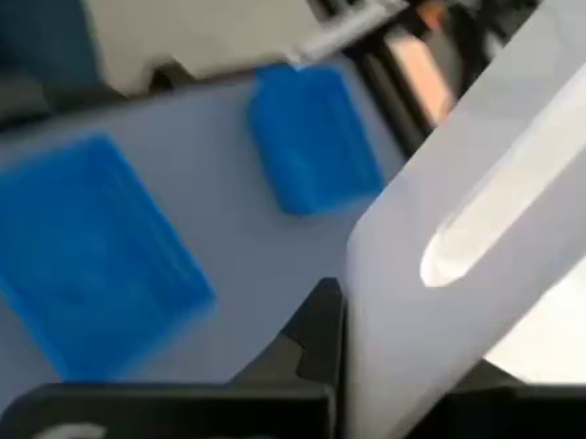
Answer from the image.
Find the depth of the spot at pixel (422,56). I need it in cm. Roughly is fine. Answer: 69 centimetres
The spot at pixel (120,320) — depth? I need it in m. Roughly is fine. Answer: 0.34 metres
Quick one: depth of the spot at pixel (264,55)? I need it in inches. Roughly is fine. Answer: 21 inches
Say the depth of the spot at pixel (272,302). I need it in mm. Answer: 421 millimetres
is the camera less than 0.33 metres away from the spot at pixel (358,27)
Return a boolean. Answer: false
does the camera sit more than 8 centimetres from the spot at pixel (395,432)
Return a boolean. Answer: false
